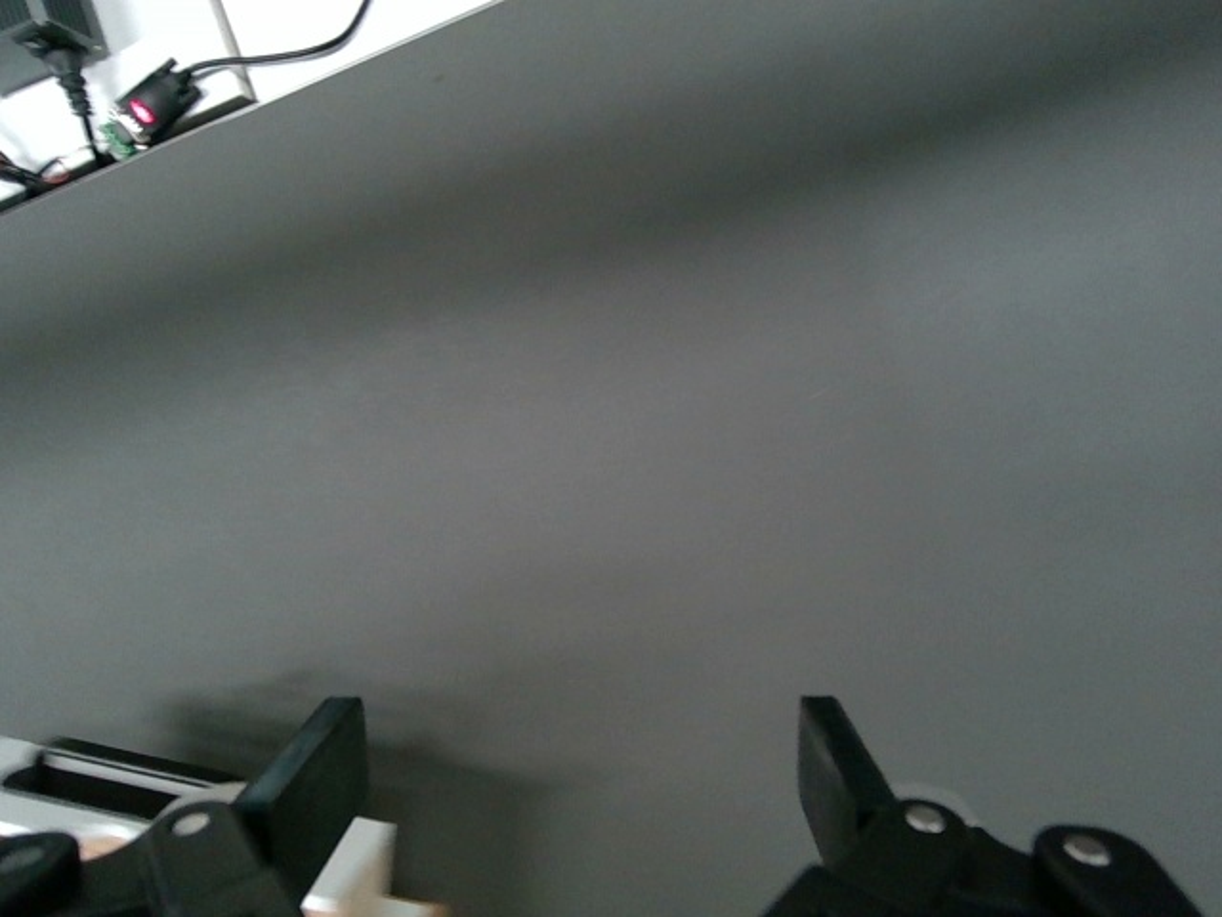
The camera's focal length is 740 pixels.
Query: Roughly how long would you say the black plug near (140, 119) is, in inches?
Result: approx. 3.5 inches
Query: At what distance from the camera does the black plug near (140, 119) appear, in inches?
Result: approx. 22.8 inches
